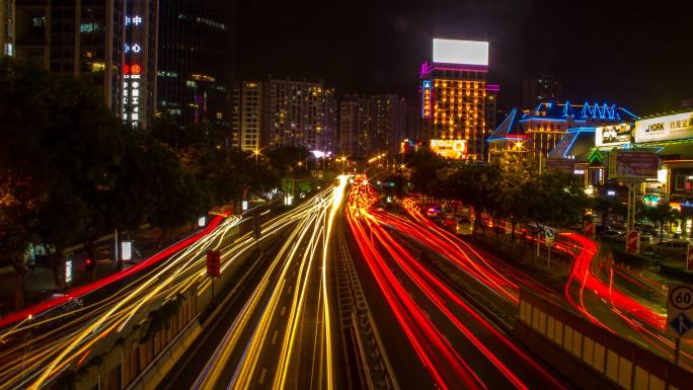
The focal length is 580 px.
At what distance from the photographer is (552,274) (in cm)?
3288

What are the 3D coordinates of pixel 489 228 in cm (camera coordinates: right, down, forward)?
(1488, 347, 6003)

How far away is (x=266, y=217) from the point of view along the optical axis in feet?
218

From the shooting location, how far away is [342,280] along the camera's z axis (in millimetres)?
29703

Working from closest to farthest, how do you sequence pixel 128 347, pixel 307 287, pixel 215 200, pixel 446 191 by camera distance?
pixel 128 347 → pixel 307 287 → pixel 215 200 → pixel 446 191

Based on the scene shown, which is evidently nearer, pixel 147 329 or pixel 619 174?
pixel 147 329

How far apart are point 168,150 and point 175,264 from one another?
657cm

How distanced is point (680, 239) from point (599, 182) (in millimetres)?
27973

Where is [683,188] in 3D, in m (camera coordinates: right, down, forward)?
(31.32, -0.57, 53.78)

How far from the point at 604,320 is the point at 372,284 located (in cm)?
1073

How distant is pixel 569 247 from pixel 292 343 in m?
31.9

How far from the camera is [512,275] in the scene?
31.9m

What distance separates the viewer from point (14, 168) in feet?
65.5

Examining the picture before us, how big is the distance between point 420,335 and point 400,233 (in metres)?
32.8

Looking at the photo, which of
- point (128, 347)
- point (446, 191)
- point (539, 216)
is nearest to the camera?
point (128, 347)

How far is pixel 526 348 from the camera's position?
17781mm

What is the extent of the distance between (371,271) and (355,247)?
1044cm

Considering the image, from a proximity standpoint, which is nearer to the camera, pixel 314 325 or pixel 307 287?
pixel 314 325

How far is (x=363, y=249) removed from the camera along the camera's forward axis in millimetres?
41375

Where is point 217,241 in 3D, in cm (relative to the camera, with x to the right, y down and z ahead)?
(-940, 339, 4209)

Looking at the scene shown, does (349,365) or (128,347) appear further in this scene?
(349,365)

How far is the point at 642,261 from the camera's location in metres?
35.4

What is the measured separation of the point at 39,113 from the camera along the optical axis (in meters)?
19.2
